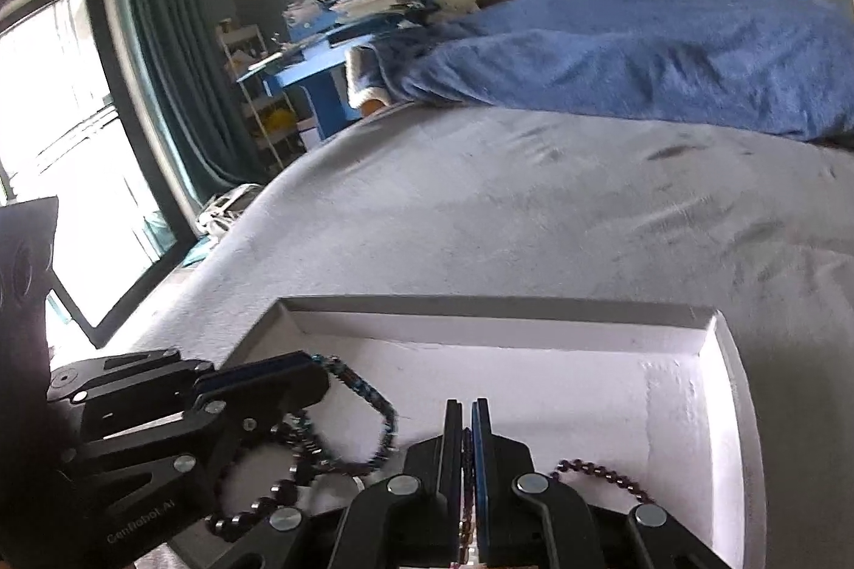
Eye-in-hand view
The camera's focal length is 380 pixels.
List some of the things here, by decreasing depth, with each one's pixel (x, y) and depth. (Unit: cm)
blue desk: [331, 114]; 160.4 cm
black beaded bracelet: [311, 459]; 17.7 cm
black beaded bracelet: [633, 487]; 13.9 cm

